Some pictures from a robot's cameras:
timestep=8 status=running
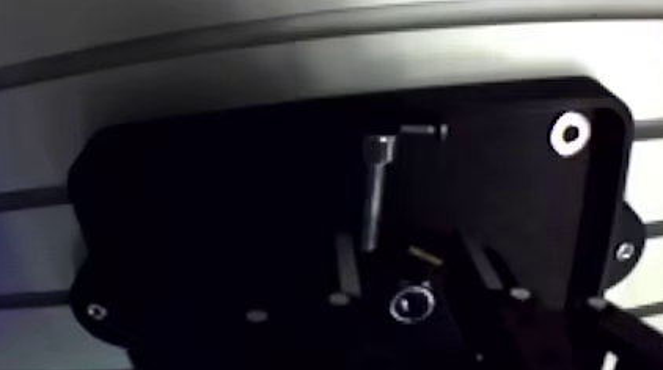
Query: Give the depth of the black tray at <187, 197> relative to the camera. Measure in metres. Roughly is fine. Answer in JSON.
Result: {"answer_m": 0.21}
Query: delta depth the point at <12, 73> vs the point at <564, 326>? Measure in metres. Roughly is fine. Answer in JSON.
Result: {"answer_m": 0.07}
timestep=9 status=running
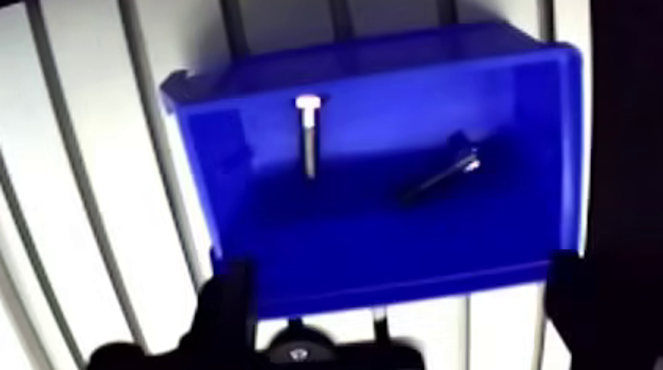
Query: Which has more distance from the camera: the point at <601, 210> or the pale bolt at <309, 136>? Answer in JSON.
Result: {"answer": "point at <601, 210>"}
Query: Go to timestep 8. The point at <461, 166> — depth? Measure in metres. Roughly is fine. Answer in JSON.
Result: {"answer_m": 0.22}
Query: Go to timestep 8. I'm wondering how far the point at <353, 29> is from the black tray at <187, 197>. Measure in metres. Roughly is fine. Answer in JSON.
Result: {"answer_m": 0.08}
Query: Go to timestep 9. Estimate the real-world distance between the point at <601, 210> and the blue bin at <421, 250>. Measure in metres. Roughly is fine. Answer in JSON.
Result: {"answer_m": 1.26}
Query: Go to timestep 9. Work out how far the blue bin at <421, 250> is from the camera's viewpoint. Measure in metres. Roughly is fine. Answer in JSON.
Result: {"answer_m": 0.27}
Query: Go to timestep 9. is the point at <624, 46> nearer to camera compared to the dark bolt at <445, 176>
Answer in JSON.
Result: {"answer": false}
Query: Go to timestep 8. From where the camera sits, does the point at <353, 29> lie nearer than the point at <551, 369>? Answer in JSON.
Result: {"answer": false}
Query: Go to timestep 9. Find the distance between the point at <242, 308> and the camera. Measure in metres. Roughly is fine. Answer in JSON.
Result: {"answer_m": 0.14}
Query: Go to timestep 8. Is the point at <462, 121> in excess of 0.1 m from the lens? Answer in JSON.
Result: {"answer": true}
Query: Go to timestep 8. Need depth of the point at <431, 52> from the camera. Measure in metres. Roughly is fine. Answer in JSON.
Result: {"answer_m": 0.20}
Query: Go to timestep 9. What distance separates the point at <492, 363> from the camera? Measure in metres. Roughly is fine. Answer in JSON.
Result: {"answer_m": 0.37}
